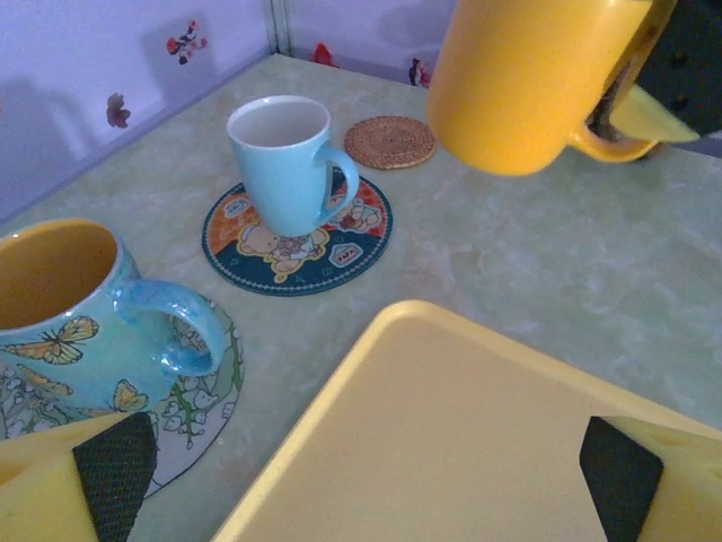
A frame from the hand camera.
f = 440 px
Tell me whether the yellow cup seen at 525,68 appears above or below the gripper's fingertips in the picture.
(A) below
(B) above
B
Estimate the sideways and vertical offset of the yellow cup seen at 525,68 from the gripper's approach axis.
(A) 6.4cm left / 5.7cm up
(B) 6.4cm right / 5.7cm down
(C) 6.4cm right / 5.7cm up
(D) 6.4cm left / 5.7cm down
C
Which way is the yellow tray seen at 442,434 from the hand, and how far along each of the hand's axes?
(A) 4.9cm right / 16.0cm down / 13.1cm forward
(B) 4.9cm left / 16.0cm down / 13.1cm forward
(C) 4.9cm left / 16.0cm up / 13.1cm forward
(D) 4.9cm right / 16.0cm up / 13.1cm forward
A
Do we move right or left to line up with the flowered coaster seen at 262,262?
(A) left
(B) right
A
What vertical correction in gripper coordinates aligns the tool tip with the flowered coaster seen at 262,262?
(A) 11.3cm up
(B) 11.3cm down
B
